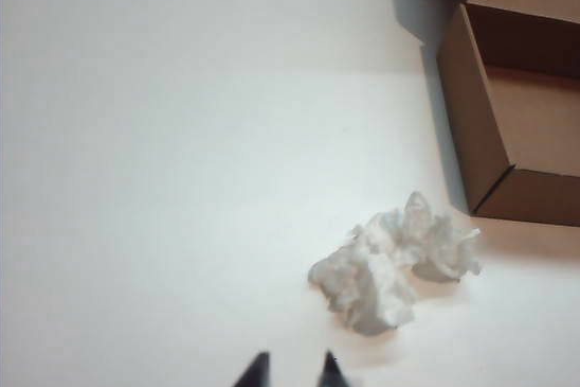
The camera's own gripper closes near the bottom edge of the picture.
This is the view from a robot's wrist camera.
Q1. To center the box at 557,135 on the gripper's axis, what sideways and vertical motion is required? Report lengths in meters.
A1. right: 0.203; down: 0.102

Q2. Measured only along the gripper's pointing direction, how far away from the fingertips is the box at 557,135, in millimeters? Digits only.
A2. 347

